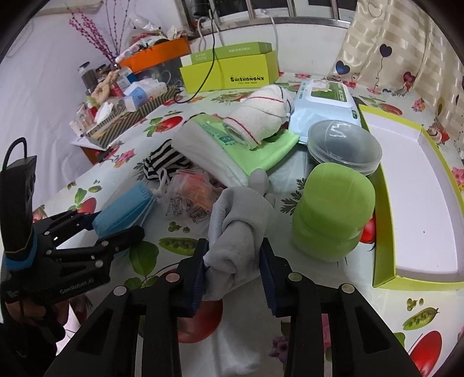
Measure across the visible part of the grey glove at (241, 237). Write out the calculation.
Real size ~ 3.6 cm
Edge pixels: (208, 229), (261, 242)
Apparent size = sqrt((261 - 208)**2 + (242 - 229)**2) = 55 px
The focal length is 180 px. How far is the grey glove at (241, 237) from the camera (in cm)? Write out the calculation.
Distance from the camera = focal length * real size / apparent size = 180 * 3.6 / 55 = 11.8 cm
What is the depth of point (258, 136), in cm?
16.5
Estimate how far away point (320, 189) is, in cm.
9.8
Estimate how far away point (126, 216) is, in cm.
16.3
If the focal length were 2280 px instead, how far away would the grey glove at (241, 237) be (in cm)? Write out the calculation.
Distance from the camera = focal length * real size / apparent size = 2280 * 3.6 / 55 = 149.2 cm
